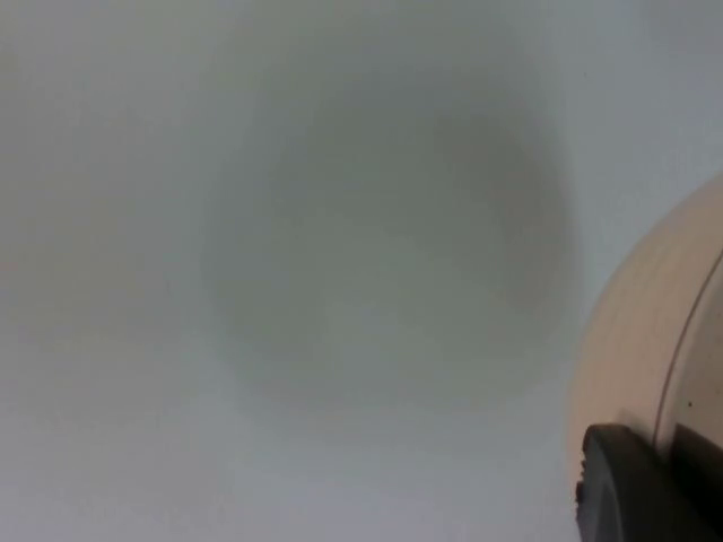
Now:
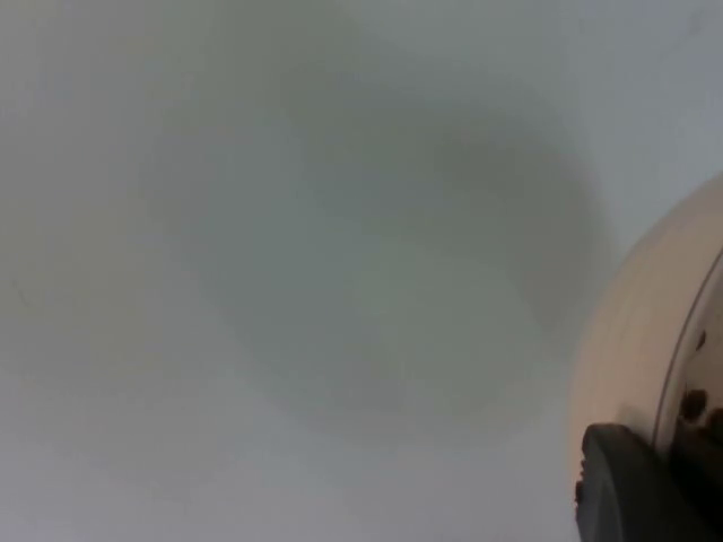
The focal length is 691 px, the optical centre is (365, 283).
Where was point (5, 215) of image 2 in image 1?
[165, 213]
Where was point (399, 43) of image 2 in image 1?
[526, 110]
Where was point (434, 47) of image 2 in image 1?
[555, 119]
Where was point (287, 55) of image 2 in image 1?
[430, 106]
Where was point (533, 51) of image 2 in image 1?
[636, 136]
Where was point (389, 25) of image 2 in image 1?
[520, 93]
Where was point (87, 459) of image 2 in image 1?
[200, 452]
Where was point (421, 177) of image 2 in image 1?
[527, 234]
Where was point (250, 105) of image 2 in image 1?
[392, 146]
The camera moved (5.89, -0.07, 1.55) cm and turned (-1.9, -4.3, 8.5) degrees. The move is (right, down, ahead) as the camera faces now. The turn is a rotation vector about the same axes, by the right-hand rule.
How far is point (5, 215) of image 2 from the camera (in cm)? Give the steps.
In image 1: (165, 213)
Lens distortion: small
Without the rotation = (165, 213) rotated by (1.9, 4.3, -8.5) degrees = (210, 218)
Disparity in x = 210 − 5 = 205 px
Pixels from centre = 210 − 365 = -155 px
Depth = (focal length × move right − pixels from centre × move ahead) ÷ disparity = (691 × 5.89 − (-155) × 1.55) ÷ 205 = (4069.99 − (-240.25)) ÷ 205 = 4310.24 ÷ 205 = 21.0 cm
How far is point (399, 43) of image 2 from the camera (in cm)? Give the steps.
In image 1: (526, 110)
Lens distortion: small
Without the rotation = (526, 110) rotated by (1.9, 4.3, -8.5) degrees = (553, 55)
Disparity in x = 553 − 399 = 154 px
Pixels from centre = 553 − 365 = 188 px
Depth = (focal length × move right − pixels from centre × move ahead) ÷ disparity = (691 × 5.89 − 188 × 1.55) ÷ 154 = (4069.99 − 291.4) ÷ 154 = 3778.59 ÷ 154 = 24.5 cm
